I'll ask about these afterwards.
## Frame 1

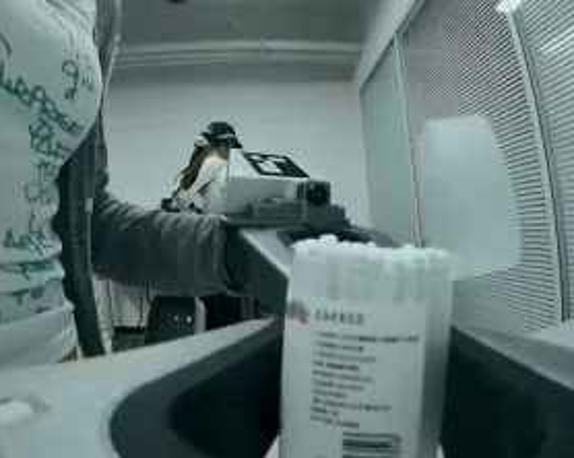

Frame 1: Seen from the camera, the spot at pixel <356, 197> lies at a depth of 3.20 m.
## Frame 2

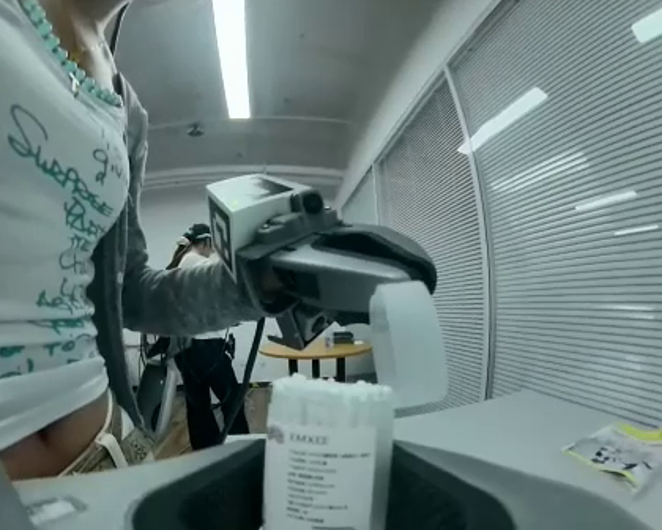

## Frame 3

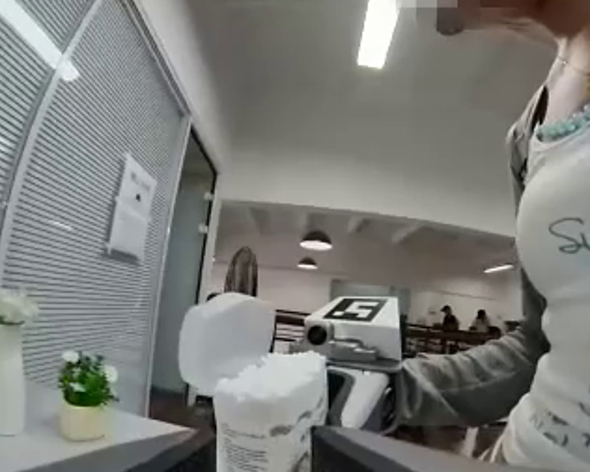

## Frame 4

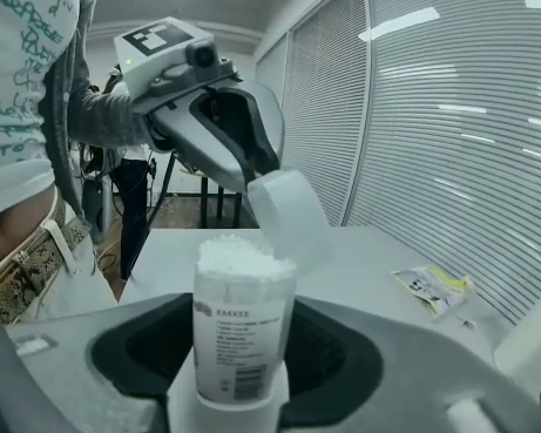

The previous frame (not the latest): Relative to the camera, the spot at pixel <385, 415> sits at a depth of 0.19 m.
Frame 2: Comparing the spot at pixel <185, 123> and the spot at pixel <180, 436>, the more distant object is the spot at pixel <185, 123>.
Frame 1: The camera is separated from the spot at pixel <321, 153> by 3.27 m.
